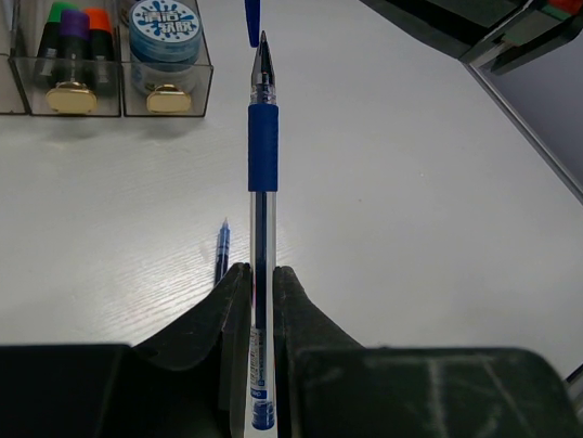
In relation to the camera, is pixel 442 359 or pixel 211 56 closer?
pixel 442 359

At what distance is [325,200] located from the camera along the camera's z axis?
1.383 feet

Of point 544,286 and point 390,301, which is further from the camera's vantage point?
point 544,286

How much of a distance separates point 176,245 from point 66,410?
0.332 metres

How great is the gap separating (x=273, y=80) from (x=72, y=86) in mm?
276

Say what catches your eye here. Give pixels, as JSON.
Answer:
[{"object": "slim clear-barrelled pen", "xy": [264, 145]}]

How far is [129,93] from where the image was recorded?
37.8 centimetres

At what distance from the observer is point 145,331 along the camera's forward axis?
31.1 cm

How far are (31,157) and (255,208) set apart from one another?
0.978 feet

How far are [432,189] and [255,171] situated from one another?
0.369 metres

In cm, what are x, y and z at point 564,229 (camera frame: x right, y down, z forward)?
(32.0, 1.2, 50.3)

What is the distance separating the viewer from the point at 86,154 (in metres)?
0.370

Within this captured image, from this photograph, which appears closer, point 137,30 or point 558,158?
point 137,30

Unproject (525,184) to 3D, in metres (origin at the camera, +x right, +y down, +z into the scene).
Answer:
(0.285, -0.042, 0.523)

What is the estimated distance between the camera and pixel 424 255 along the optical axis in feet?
1.387

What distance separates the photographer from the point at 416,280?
0.406 metres

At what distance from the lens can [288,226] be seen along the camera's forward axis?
0.394 metres

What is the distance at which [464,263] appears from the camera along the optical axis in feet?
1.418
